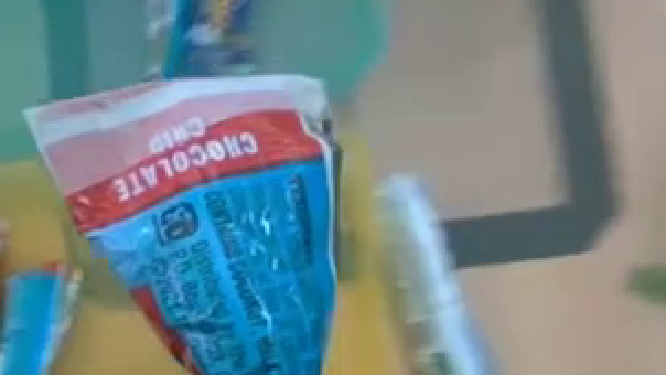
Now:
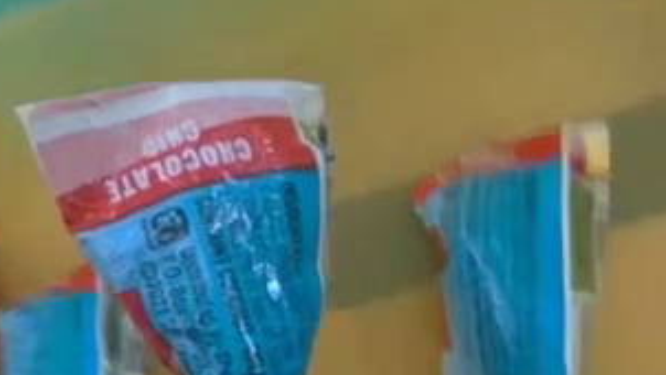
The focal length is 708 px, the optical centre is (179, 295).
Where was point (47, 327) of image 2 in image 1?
[32, 288]
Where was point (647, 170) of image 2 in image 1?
hidden
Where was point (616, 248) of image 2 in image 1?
hidden
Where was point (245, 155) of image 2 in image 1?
moved
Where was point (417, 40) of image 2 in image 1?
hidden
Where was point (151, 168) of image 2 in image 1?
moved
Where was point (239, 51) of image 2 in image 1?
hidden
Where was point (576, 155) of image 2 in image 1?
hidden
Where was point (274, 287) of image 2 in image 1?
moved
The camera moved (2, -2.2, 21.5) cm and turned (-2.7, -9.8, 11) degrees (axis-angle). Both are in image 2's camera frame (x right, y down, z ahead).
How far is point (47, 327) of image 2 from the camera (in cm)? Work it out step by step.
Same point in image 1: (32, 288)
Lens distortion: small
With the camera's turn undone = (32, 288) rotated by (2.7, 9.8, -11) degrees = (153, 271)
Parallax in x = 153 - 47 = 106 px
Pixels from centre = 153 - 179 = -26 px
Depth = (focal length · move right - pixels from centre · move ahead) / parallax = (708 · 2 - (-26) · 21.5) / 106 = (1416 - (-559)) / 106 = 1975 / 106 = 18.6 cm
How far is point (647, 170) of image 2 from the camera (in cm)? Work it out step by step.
Same point in image 1: hidden, so can't triangulate
Depth ≈ 15.8 cm
